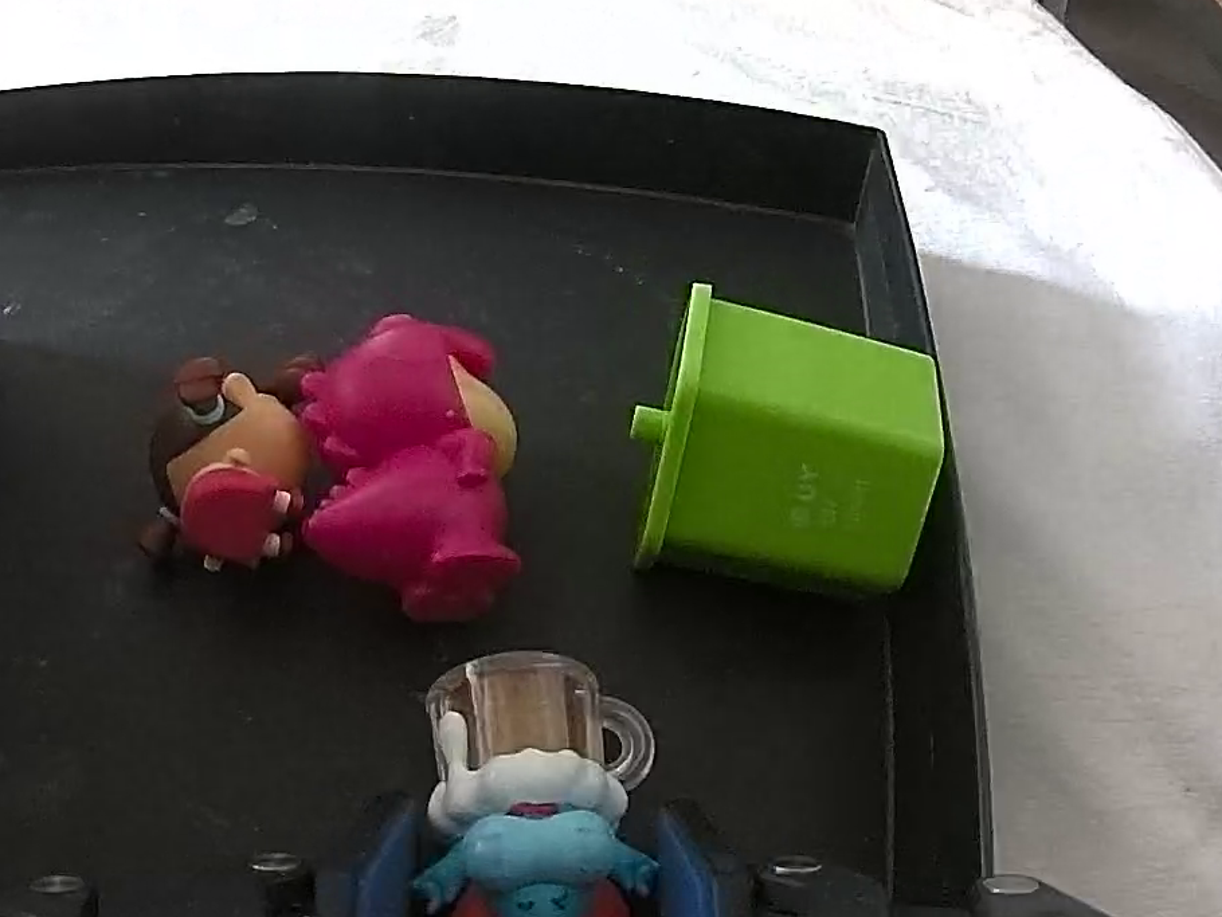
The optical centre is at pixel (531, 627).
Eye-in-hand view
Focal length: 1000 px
Question: Identify the blue-and-red mug-topped figurine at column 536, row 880 and give its position relative to the camera as x, y, z in centimeters, using the axes x right, y down, z forward.
Answer: 0.0, 3.8, 12.1

